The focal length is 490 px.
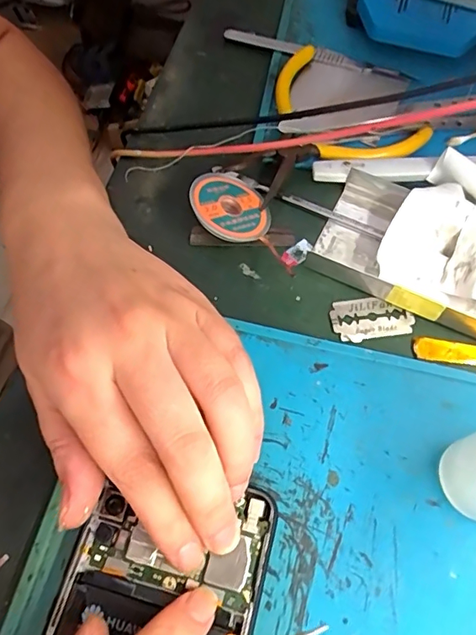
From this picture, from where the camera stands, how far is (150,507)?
0.586 ft

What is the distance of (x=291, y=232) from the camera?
274 mm

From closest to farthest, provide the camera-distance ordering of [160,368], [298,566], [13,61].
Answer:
[160,368] → [298,566] → [13,61]

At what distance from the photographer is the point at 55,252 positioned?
213 mm

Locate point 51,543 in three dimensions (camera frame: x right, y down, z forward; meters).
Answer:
(-0.076, 0.093, 0.201)

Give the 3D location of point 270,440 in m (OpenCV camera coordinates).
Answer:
(0.015, 0.056, 0.221)

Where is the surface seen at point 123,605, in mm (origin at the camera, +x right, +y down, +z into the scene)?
(-44, 109, 186)

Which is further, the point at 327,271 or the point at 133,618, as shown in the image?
the point at 327,271

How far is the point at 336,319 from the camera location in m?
0.251

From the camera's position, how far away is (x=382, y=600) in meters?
0.195

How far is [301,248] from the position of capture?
0.271m

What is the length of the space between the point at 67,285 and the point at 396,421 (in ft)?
0.515

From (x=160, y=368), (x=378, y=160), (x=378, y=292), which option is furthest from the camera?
(x=378, y=160)

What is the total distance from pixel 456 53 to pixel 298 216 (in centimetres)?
15.4

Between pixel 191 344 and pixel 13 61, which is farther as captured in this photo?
pixel 13 61

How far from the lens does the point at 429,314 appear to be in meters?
0.246

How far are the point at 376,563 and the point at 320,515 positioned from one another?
2.8cm

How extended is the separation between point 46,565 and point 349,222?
220 millimetres

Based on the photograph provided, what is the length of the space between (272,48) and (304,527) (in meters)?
0.300

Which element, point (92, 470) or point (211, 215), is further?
point (211, 215)

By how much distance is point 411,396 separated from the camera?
0.231m

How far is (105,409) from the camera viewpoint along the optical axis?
17.4 cm

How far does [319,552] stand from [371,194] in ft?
0.620
